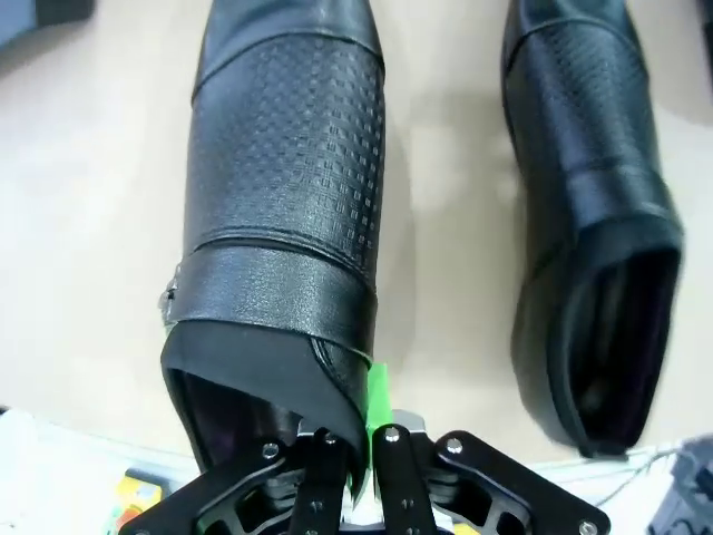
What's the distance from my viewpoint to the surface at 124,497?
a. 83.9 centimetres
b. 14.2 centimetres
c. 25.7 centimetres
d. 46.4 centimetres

d. 46.4 centimetres

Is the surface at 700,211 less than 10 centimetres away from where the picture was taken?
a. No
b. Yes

a. No

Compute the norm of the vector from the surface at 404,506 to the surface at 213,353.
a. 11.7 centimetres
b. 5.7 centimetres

b. 5.7 centimetres

